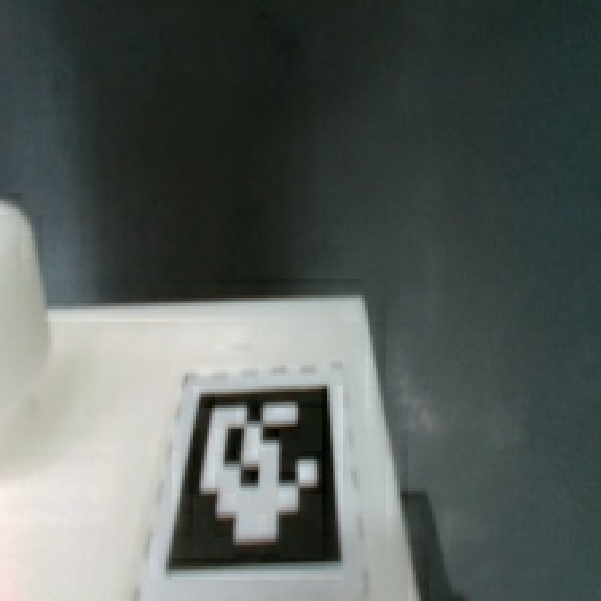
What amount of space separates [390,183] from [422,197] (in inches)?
0.41

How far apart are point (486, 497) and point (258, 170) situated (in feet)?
0.35

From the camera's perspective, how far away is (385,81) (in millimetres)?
123

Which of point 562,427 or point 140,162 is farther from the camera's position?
point 562,427

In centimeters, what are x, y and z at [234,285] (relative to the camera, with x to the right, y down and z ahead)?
(-2.3, -0.2, 13.6)

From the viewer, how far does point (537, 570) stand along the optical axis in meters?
0.16

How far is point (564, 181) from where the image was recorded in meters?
0.13

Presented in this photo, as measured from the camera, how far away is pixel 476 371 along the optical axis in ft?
0.47

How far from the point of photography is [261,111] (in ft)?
0.41

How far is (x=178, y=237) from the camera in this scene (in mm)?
133

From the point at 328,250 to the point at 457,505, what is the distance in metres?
0.07

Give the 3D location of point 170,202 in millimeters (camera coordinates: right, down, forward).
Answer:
(-41, -16, 130)

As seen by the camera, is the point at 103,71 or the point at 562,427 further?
the point at 562,427

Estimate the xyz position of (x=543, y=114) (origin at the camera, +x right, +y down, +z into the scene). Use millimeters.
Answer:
(71, -30, 126)

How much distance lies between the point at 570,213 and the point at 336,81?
0.253 feet

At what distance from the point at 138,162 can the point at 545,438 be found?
0.15 metres

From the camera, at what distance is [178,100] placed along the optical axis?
0.12m

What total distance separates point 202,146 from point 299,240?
0.03 meters

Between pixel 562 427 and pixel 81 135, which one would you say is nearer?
pixel 81 135

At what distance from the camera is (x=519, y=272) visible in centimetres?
13.7

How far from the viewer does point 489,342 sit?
0.467 ft
